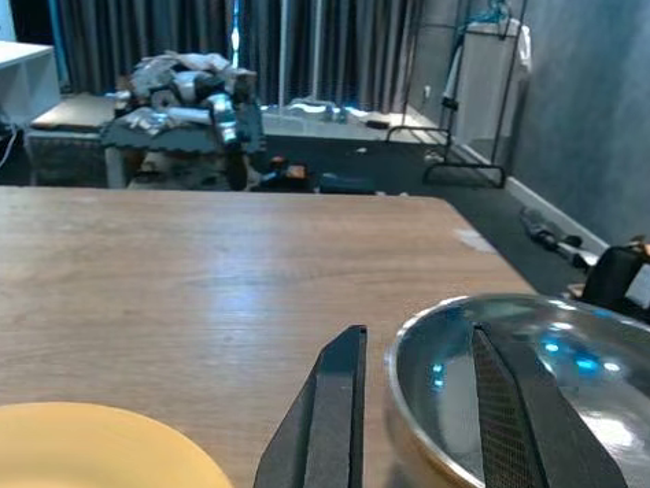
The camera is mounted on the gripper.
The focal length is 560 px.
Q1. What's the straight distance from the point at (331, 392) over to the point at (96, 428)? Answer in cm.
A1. Straight line: 22.7 centimeters.

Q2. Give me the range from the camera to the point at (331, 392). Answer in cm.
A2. Approximately 8.0 centimeters.

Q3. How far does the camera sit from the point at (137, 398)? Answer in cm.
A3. Somewhere near 31.2 centimeters.

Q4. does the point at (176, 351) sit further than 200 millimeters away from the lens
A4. Yes.

